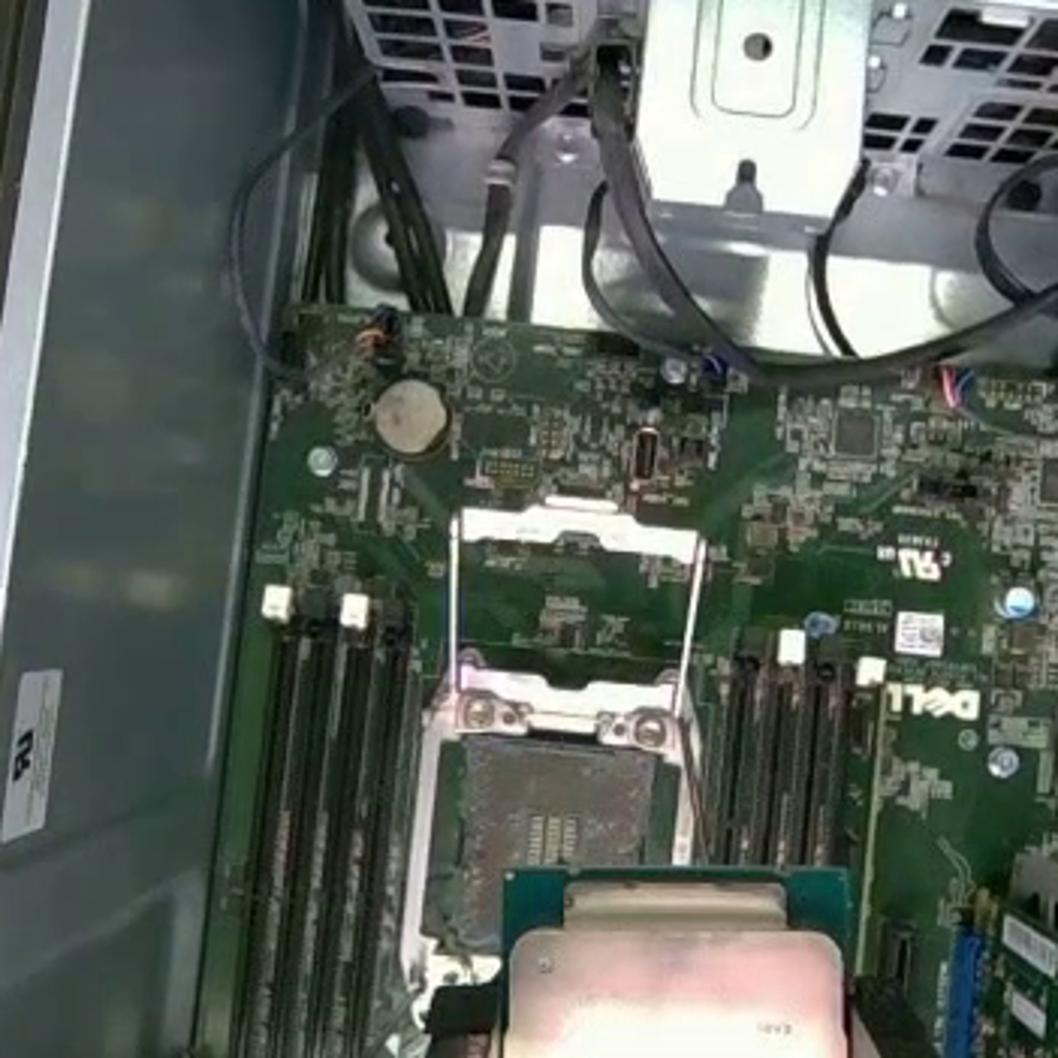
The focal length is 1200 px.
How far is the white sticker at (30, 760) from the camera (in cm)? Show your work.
Actual span ~ 2.9 cm
Opposite edges: (22, 835), (41, 673)
Span in pixels = sqrt((41 - 22)**2 + (835 - 673)**2) = 163 px
Depth = focal length * actual span / span in pixels = 1200 * 2.9 / 163 = 21.3 cm
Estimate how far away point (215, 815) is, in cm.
32.5
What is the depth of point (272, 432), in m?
0.331
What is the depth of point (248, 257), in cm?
30.5
